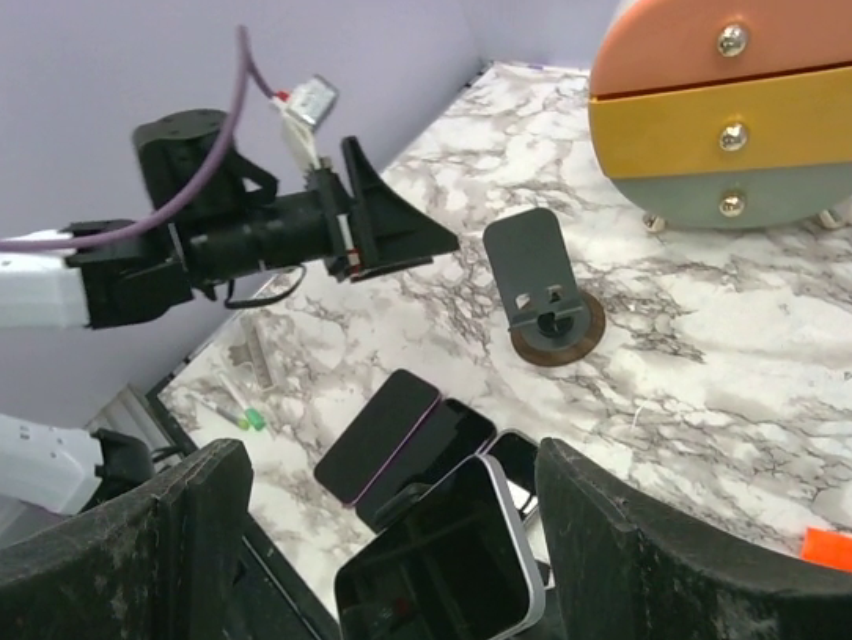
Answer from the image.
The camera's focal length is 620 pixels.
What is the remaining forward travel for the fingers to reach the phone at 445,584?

19 millimetres.

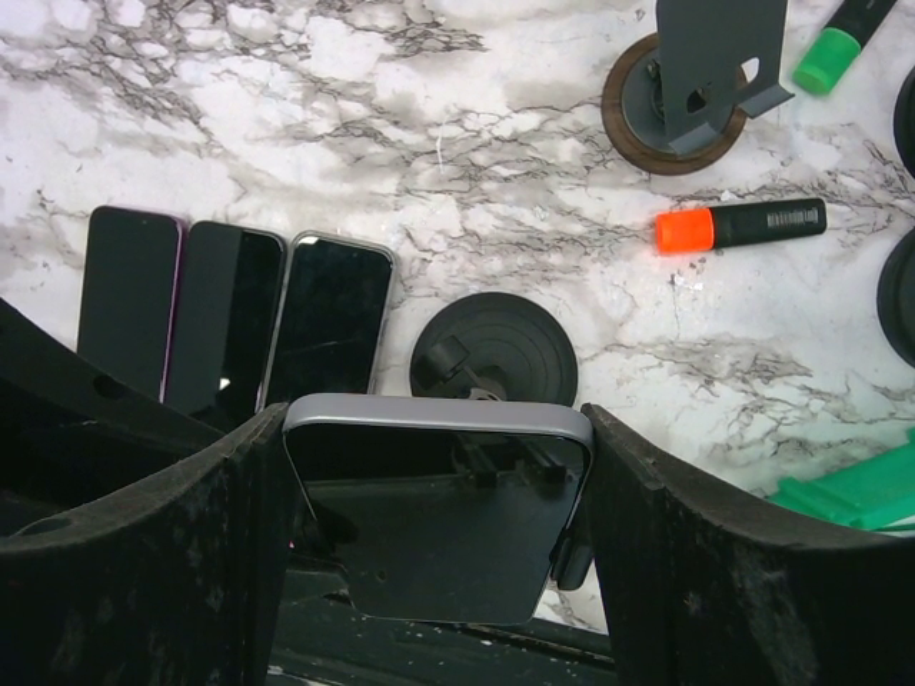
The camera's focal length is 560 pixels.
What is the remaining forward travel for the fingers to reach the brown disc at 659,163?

246 millimetres.

